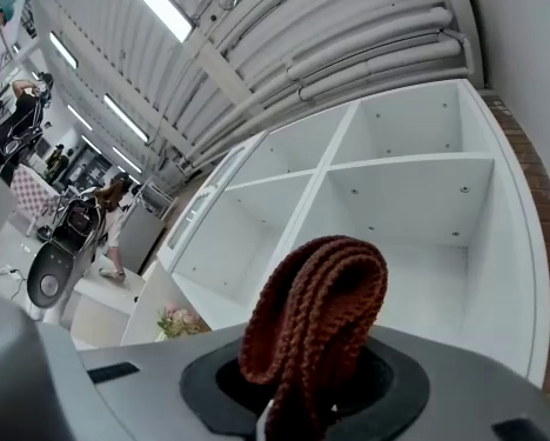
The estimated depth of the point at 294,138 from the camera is 689mm.
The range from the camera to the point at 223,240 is 630mm.
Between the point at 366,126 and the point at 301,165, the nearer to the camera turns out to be the point at 366,126.
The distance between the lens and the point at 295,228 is 273mm.
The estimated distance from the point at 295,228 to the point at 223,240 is 420mm.
